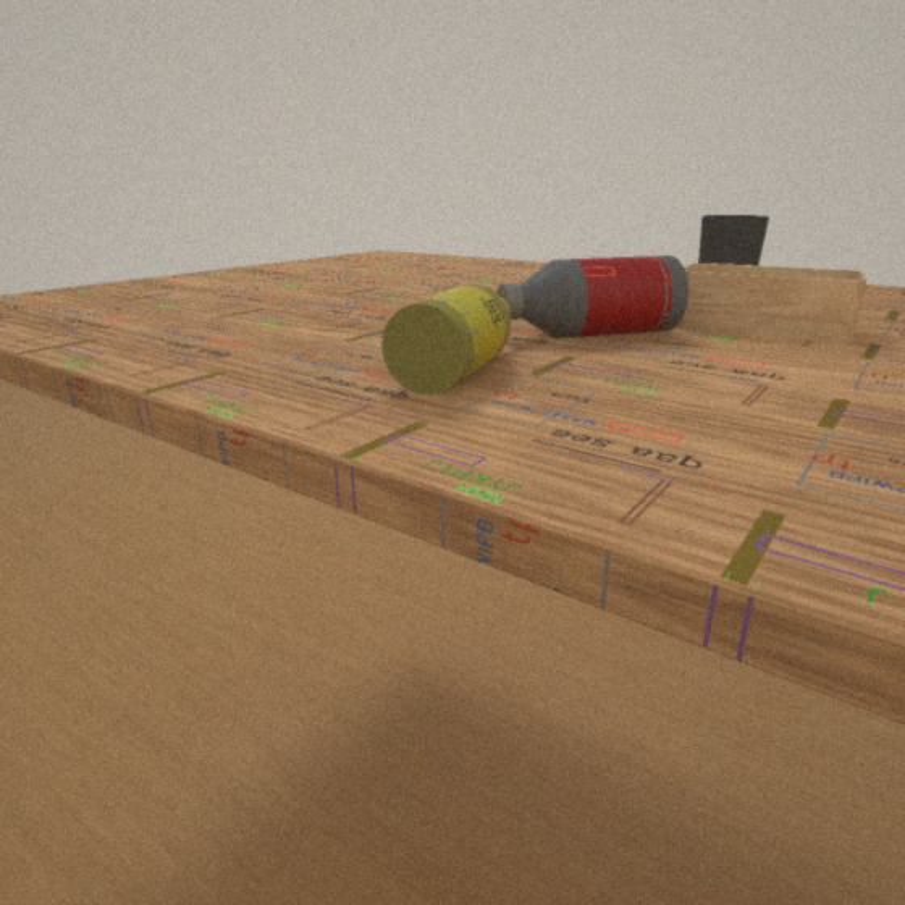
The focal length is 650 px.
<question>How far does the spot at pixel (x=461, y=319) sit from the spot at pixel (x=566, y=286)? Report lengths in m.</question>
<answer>0.157 meters.</answer>
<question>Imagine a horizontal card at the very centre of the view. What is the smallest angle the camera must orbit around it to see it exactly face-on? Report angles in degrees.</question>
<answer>68 degrees.</answer>
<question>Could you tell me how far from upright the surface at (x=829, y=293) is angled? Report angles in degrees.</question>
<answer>0 degrees.</answer>
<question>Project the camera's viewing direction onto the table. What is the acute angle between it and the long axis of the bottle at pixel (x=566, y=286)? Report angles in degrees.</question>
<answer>75 degrees.</answer>
